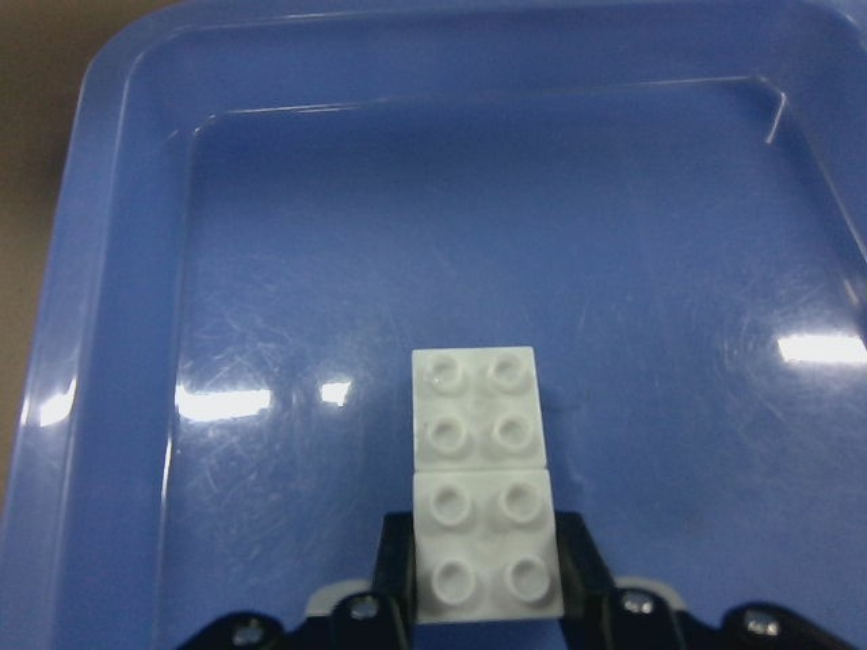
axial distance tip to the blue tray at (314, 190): 63mm.
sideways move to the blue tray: Left 53mm.
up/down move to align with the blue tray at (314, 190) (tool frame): Up 97mm.
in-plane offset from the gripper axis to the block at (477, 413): Left 1mm, up 36mm.
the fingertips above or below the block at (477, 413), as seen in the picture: Below.
